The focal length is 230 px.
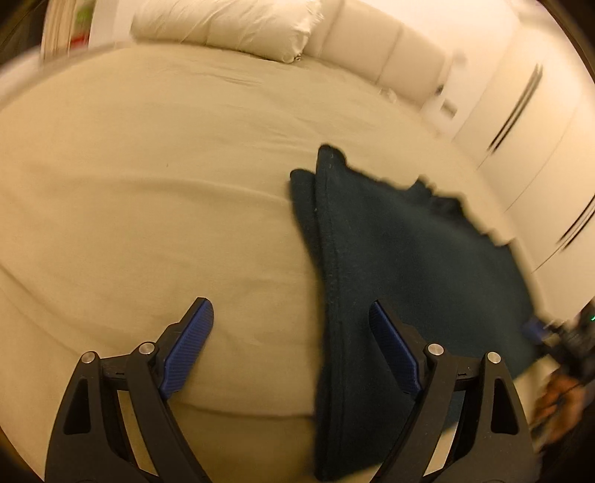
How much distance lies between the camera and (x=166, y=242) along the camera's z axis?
14.6cm

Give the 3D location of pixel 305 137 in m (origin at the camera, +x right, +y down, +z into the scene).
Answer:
(0.018, -0.159, 0.329)

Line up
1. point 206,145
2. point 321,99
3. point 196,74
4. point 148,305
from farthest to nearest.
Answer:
point 321,99, point 196,74, point 206,145, point 148,305

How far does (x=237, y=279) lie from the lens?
15.1 cm

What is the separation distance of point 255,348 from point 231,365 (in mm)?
18

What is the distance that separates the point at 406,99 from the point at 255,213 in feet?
6.474

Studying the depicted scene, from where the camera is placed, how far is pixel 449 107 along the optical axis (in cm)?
160.1

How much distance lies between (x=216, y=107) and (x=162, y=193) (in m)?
0.217

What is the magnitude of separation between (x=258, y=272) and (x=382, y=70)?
1.898 m

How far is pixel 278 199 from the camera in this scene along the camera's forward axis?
0.216 meters

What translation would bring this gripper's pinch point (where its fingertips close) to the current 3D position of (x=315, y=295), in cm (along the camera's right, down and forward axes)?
(1.6, 0.4, 3.3)

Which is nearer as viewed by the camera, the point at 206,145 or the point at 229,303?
the point at 229,303

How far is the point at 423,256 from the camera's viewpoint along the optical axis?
18.9cm

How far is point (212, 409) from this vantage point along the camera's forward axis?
90 mm

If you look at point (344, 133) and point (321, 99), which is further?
point (321, 99)

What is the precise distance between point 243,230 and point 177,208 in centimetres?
5.7

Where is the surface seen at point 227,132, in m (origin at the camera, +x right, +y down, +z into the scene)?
(-0.085, -0.140, 0.265)

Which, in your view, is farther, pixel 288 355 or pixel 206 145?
pixel 206 145

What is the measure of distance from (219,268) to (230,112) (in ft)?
0.890

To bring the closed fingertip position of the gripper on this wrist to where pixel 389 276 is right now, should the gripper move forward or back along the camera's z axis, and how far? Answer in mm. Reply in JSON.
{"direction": "forward", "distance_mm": 30}

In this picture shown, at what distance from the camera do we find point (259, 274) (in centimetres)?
16.0

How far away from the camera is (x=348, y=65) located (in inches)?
51.23

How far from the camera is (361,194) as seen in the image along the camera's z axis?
0.698ft

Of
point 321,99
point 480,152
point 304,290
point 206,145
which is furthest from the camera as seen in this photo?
point 480,152

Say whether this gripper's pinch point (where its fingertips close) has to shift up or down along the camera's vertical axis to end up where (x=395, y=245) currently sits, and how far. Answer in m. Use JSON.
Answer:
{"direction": "up", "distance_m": 0.031}

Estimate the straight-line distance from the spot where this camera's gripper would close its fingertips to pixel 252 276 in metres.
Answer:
0.039

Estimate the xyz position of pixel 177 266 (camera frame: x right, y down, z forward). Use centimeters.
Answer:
(-7.7, 1.7, 13.9)
